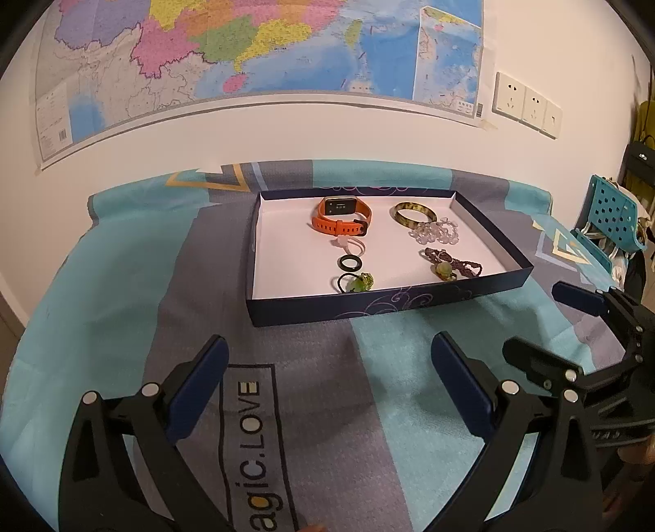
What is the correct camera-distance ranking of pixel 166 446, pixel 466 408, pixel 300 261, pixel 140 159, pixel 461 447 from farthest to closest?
pixel 140 159 > pixel 300 261 > pixel 461 447 > pixel 466 408 > pixel 166 446

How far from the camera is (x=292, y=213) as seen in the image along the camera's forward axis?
320mm

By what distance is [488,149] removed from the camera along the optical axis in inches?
15.52

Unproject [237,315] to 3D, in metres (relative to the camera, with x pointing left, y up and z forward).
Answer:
(0.076, -0.042, 0.196)

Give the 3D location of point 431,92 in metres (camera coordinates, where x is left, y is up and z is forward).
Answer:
(-0.171, 0.286, 0.322)

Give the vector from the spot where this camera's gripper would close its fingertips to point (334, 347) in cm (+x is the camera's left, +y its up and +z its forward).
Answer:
(-0.4, -2.7, 5.0)

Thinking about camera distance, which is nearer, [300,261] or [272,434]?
[272,434]

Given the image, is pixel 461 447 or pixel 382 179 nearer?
pixel 461 447

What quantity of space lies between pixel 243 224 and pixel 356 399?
0.778 feet

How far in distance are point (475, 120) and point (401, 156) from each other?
177 millimetres

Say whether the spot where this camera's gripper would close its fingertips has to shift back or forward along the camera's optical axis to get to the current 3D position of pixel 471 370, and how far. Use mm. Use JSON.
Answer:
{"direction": "back", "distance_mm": 56}

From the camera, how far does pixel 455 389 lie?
8.0 centimetres

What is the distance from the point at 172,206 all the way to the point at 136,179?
0.327 feet

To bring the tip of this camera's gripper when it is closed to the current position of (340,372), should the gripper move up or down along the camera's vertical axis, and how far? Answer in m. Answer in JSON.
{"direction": "down", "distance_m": 0.041}

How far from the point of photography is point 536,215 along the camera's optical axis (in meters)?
0.406

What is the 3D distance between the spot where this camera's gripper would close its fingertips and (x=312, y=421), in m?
0.065

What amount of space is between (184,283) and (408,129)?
39.5 centimetres

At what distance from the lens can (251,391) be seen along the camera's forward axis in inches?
5.80

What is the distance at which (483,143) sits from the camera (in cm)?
38.5

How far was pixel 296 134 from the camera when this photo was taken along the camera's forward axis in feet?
1.144

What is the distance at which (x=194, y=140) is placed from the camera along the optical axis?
32.2 cm

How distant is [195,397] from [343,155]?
0.388 metres

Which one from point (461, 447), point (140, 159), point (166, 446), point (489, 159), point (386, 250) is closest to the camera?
point (166, 446)

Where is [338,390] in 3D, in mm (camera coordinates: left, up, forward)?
(-6, -84, 154)

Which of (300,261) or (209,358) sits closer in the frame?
(209,358)

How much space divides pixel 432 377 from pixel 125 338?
253mm

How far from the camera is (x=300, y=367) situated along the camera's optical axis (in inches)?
6.50
